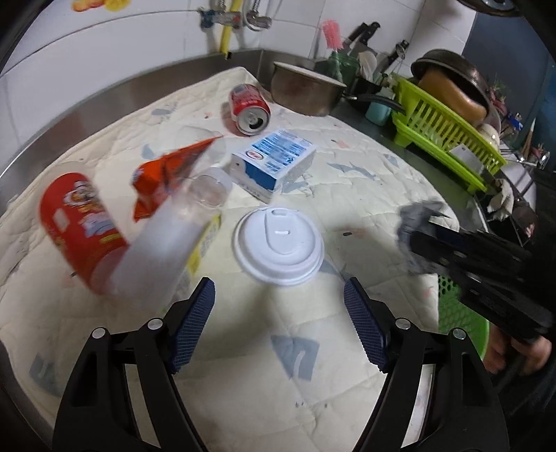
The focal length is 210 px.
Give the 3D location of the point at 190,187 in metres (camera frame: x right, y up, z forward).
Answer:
(-0.108, 0.045, 0.242)

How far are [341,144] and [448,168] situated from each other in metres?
0.442

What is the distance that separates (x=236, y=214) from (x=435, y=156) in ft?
1.885

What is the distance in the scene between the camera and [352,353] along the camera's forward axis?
6.44 inches

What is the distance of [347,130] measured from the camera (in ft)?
1.440

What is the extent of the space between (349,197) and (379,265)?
0.350ft

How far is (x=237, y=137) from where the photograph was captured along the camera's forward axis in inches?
12.91

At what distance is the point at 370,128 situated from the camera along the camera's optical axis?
1.690 feet

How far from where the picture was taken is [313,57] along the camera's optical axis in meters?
0.497

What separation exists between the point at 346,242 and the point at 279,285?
0.322 feet

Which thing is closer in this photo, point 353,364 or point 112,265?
point 112,265

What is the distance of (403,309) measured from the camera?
0.651 ft

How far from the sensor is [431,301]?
0.212 metres

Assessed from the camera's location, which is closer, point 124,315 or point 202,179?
point 124,315

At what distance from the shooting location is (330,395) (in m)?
0.137

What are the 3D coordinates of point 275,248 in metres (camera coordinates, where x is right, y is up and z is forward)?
(-0.004, -0.022, 0.197)

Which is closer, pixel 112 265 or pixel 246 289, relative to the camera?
pixel 112 265
